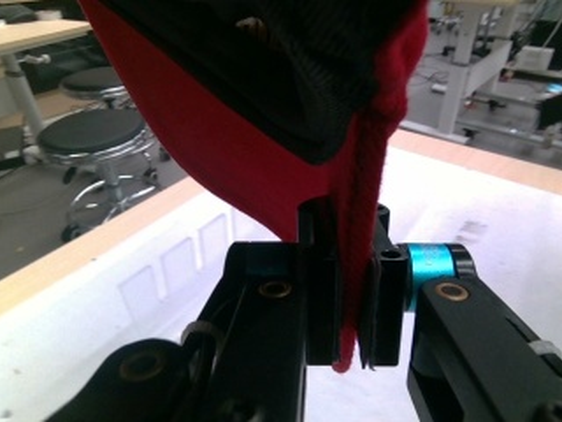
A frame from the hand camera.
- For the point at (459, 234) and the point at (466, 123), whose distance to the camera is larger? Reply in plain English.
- the point at (466, 123)
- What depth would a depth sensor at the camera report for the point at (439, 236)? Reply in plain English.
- Roughly 15.6 inches from the viewpoint.
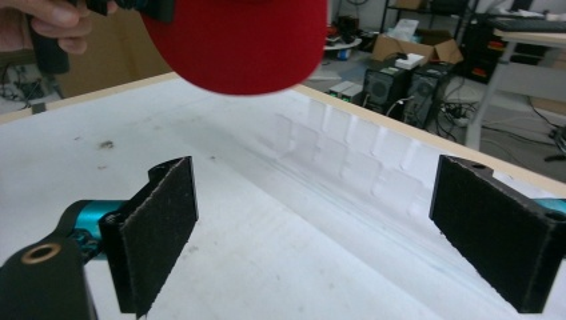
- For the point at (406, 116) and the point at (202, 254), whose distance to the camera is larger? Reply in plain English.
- the point at (406, 116)
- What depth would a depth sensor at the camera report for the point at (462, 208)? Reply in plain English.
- Roughly 3.4 inches from the viewpoint.
